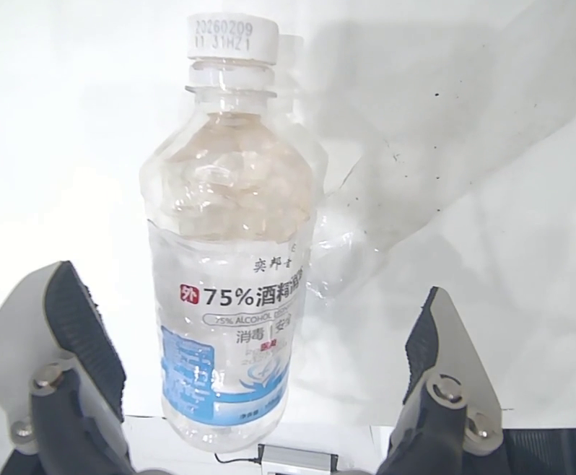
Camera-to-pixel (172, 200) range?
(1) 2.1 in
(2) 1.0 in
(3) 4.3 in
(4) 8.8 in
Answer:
(3)
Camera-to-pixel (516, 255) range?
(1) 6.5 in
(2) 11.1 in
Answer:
(1)
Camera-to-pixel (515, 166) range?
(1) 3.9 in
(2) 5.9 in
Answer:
(2)
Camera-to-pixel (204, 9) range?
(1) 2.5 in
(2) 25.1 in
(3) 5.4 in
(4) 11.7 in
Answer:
(3)
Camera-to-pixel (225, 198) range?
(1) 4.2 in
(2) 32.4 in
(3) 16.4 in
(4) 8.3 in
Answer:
(1)
